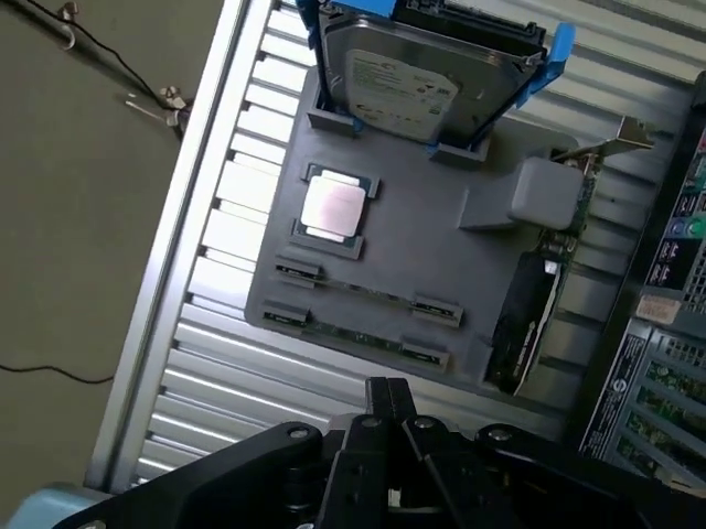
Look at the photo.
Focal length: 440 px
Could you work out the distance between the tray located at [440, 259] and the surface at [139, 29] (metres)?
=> 1.222m
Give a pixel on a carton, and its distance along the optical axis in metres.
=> I'd need a view that shows the carton, and this one doesn't.
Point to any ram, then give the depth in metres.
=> [354, 334], 0.338m
